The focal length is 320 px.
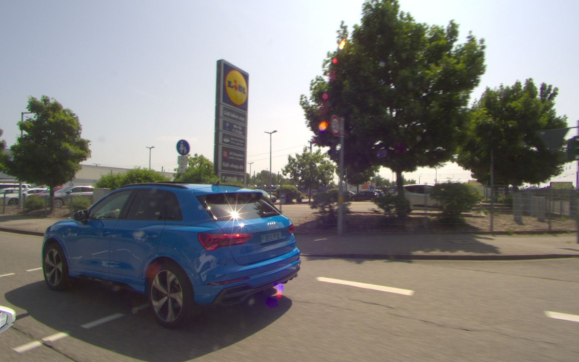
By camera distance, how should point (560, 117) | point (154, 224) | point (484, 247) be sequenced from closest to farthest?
point (154, 224)
point (484, 247)
point (560, 117)

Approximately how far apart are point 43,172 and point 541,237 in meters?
23.1

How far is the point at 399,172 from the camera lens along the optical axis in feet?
36.5

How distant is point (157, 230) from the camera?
3741mm

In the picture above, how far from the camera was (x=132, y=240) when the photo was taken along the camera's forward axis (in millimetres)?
3934

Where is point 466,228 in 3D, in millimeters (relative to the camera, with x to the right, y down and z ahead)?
(6047, 1564, 10700)

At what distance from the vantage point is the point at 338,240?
893 centimetres

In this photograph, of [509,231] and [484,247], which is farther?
[509,231]

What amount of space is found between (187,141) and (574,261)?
39.3 ft

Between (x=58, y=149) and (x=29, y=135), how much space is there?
1.49m

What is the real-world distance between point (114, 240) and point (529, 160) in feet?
72.5

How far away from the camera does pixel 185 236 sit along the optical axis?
343 centimetres

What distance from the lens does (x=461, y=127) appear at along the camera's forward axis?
1098 cm

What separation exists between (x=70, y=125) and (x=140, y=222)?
17868mm

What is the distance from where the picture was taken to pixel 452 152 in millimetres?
11533

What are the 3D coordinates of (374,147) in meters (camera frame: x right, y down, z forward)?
(2.85, -1.07, 10.65)

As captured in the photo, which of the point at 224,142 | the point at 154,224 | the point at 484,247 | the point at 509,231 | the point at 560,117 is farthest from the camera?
the point at 560,117

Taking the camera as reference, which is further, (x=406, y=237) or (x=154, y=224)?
(x=406, y=237)

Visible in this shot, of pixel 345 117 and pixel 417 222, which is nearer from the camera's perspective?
pixel 345 117

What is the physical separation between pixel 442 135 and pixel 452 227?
3063mm

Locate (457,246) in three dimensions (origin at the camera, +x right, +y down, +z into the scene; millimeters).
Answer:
(4176, 1563, 7810)

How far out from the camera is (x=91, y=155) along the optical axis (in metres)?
19.0

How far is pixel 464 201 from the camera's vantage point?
1059 cm
